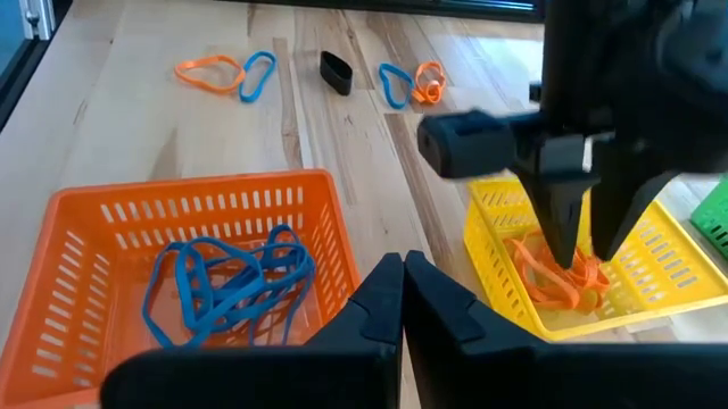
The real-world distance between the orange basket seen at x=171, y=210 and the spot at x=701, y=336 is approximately 38.8 centimeters.
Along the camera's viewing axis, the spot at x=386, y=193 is 31.0 centimeters out.
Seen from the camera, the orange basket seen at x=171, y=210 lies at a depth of 22.3 centimeters.
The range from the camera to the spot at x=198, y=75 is 36.1 centimeters.
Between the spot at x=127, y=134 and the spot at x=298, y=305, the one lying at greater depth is the spot at x=127, y=134.
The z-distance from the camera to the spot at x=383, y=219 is 29.2 centimeters.
